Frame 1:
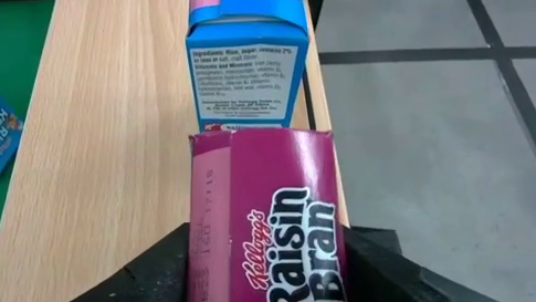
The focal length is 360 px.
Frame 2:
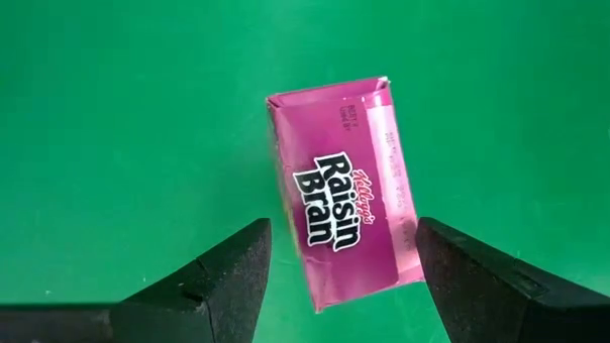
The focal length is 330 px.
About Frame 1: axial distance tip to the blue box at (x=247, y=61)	3.6 centimeters
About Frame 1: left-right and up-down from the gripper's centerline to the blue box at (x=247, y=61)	0.6 centimeters left, then 5.0 centimeters up
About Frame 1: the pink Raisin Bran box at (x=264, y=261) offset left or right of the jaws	0.4 centimeters left
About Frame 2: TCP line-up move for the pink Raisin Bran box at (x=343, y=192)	0.4 centimeters left, then 1.6 centimeters up
